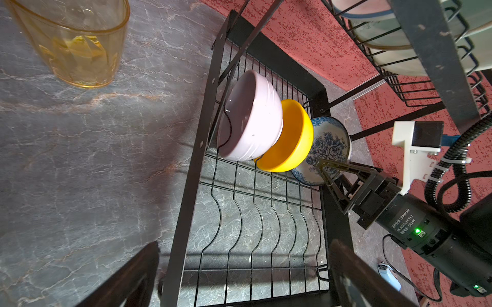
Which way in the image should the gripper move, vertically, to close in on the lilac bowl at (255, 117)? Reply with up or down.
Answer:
Up
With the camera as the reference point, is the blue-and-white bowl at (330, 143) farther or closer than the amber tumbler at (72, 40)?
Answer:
Farther
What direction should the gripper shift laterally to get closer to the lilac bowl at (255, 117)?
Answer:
Right
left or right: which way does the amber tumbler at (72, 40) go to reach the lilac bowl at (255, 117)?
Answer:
Right
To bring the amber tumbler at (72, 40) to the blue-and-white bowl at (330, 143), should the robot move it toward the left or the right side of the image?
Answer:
Right
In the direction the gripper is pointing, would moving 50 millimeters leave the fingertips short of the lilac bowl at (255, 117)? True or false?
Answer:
True
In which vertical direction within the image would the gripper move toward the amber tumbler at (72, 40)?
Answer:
Up
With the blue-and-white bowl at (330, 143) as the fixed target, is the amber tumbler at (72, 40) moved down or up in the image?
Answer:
Down
